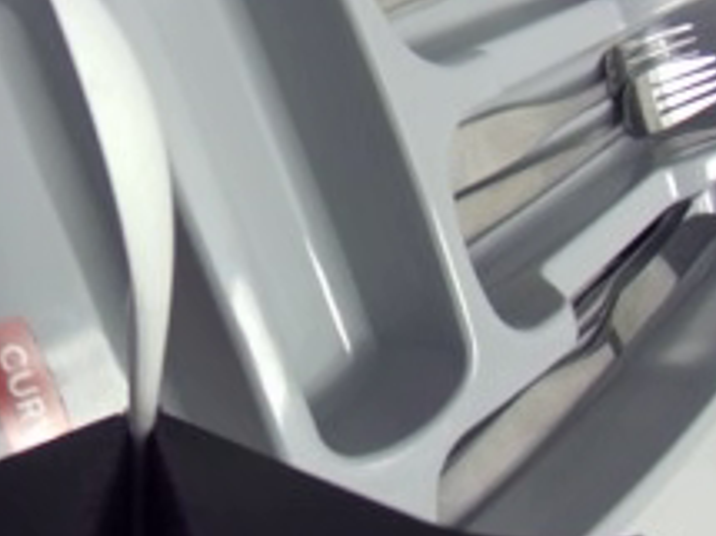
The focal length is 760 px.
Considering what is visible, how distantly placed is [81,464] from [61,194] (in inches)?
3.59

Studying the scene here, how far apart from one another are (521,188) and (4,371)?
0.555 ft

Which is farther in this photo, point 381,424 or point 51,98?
point 381,424

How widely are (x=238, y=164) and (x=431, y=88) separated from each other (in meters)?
0.05

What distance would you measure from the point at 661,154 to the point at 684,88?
4.8cm

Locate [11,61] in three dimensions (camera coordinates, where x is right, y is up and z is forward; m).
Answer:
(-0.072, 0.044, 0.143)

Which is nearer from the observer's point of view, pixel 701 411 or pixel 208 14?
pixel 208 14

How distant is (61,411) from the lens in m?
0.15

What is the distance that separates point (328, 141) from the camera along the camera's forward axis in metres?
0.17

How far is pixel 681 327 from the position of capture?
0.28 meters

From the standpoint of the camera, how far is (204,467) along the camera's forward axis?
0.07 m

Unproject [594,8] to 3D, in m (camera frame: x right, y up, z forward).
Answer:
(0.088, 0.088, 0.249)

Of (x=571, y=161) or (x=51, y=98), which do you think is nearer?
(x=51, y=98)

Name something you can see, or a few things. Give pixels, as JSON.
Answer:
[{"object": "slim white utensil", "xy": [138, 171]}]

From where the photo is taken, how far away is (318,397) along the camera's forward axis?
0.18 m

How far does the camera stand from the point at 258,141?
17.3 cm

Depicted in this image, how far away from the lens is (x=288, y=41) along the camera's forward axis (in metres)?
0.16

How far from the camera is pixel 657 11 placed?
0.836 ft
